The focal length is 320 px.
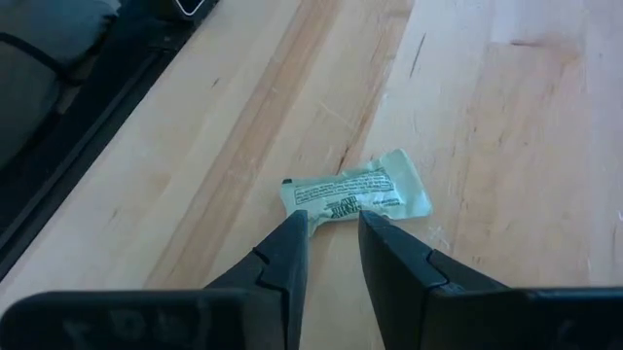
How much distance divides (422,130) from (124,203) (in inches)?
5.87

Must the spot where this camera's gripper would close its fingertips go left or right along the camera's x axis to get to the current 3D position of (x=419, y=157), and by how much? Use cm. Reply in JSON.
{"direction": "right", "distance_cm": 3.8}

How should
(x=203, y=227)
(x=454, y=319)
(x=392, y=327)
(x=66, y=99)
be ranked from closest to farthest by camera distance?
(x=454, y=319) → (x=392, y=327) → (x=203, y=227) → (x=66, y=99)

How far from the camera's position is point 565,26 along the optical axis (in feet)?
0.543

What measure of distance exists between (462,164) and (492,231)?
0.031 meters

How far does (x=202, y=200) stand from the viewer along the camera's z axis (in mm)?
149

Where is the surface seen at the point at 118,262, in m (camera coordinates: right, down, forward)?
(-0.085, 0.040, 0.140)

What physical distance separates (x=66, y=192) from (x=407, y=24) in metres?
0.212

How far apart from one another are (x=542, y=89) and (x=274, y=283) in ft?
0.516

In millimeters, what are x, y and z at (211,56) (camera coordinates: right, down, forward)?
(-63, -75, 203)

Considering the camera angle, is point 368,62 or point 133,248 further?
point 368,62

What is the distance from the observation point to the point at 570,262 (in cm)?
11.0

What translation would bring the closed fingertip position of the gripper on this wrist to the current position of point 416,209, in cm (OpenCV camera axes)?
(3.1, -0.5, 1.3)

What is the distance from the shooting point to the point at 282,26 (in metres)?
0.206

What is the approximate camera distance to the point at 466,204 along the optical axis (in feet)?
0.415

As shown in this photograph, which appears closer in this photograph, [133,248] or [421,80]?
[133,248]

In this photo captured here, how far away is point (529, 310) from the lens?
0.035m

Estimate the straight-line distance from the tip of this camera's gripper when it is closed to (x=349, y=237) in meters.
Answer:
0.021

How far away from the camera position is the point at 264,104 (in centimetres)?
17.4

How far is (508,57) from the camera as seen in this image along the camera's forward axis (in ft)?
0.529

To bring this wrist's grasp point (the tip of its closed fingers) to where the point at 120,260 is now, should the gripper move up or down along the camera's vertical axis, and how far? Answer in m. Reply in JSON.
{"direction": "down", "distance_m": 0.020}

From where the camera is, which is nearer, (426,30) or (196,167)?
(196,167)

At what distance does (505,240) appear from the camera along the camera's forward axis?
117 mm

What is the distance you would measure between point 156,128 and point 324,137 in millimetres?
97

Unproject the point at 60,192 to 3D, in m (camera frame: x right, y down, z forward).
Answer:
(-0.133, 0.010, 0.168)

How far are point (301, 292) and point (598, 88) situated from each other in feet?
0.530

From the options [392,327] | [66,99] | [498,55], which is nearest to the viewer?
[392,327]
